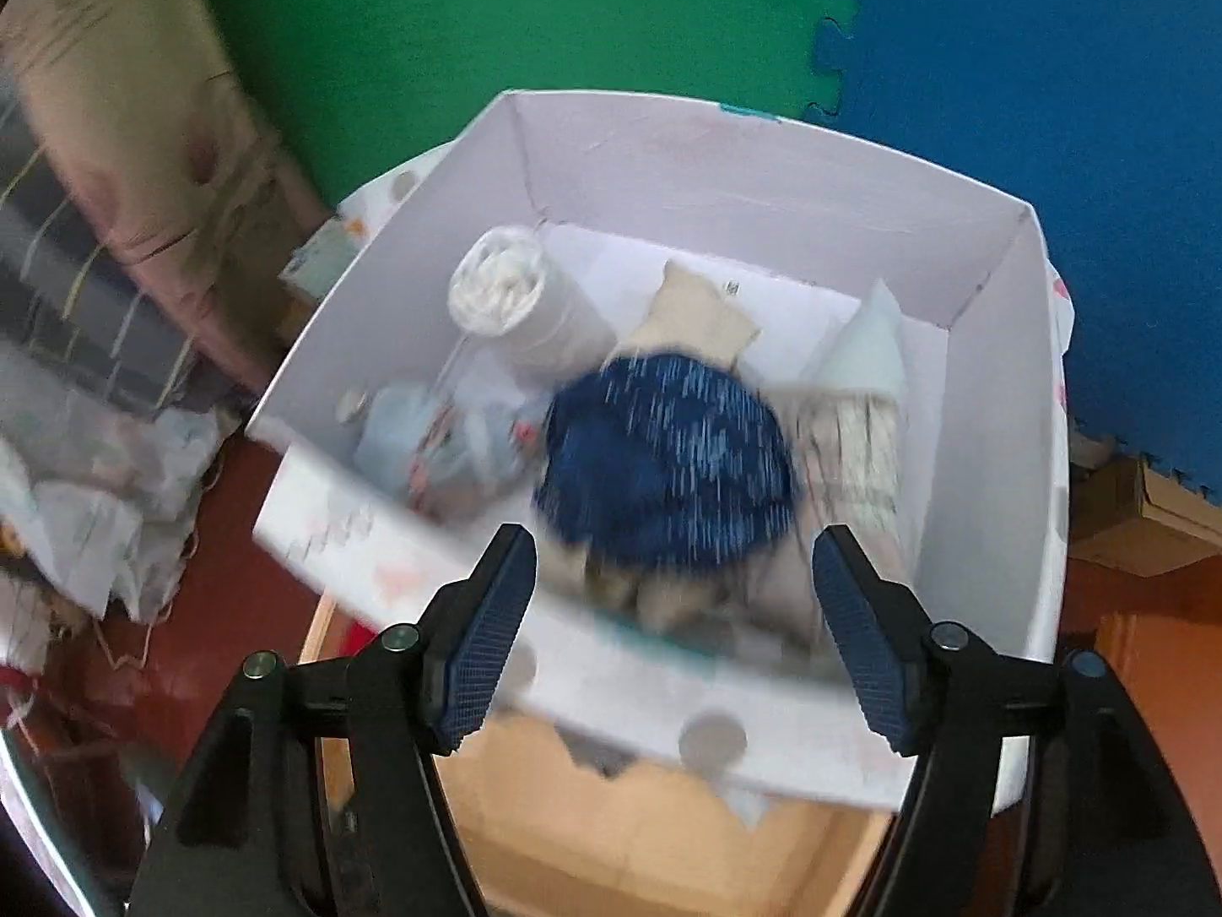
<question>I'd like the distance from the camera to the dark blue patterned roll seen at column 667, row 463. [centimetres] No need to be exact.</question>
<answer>15 cm</answer>
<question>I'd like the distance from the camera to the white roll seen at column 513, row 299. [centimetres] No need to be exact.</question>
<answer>22 cm</answer>
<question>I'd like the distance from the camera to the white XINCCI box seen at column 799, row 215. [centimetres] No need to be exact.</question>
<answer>26 cm</answer>
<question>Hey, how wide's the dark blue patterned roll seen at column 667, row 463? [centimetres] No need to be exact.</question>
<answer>8 cm</answer>
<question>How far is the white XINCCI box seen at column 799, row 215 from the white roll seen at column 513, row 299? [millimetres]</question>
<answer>153 mm</answer>
